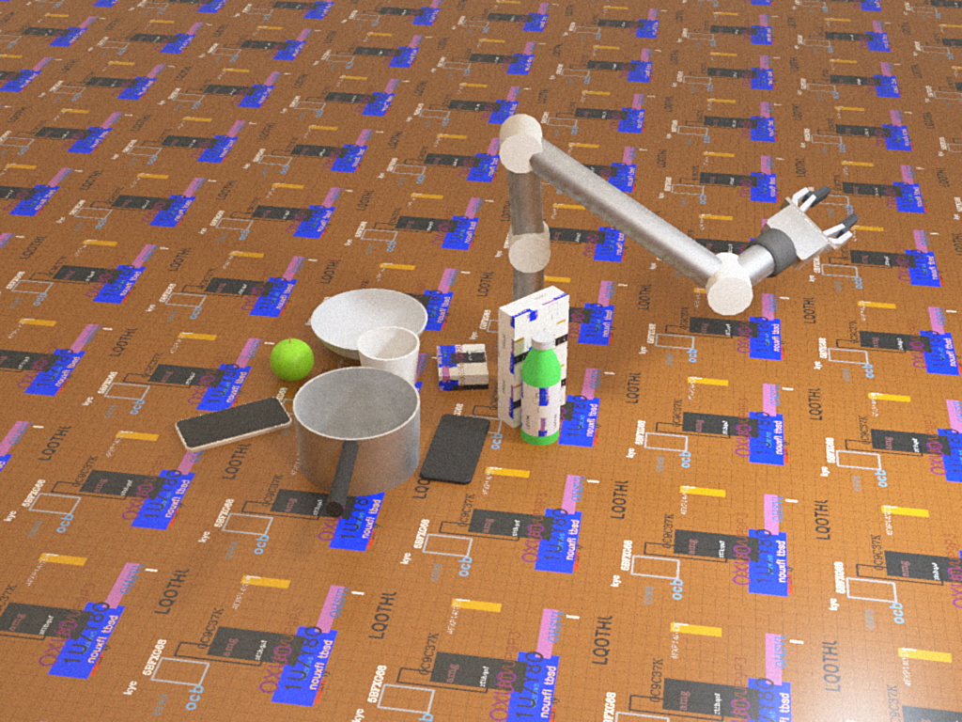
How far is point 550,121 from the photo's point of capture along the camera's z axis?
9.517ft

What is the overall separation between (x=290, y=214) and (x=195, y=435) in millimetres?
679

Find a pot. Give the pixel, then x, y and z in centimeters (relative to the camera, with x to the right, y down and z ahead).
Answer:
(357, 415), at (-17.5, 7.8, 202.4)

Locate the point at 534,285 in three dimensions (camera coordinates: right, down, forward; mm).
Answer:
(77, -110, 2082)

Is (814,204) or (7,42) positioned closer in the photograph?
(814,204)

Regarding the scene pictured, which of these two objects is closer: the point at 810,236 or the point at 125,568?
the point at 125,568

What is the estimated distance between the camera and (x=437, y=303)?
230.9cm

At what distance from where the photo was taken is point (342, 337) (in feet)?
7.268

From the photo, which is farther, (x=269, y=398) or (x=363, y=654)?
(x=269, y=398)

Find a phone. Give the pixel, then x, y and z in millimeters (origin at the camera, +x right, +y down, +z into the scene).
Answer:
[455,449], at (-36, 122, 1969)

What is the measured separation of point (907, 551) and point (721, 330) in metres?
0.547

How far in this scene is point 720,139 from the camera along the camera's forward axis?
2829 millimetres

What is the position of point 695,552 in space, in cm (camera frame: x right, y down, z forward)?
(27.1, 24.2, 180.4)

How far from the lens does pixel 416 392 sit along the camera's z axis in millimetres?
1932

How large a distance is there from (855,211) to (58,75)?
171.5 centimetres

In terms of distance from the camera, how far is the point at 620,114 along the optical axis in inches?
115.42

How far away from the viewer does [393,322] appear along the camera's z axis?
7.348 feet

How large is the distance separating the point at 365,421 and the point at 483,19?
1.640m

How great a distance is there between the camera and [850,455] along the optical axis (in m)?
1.972
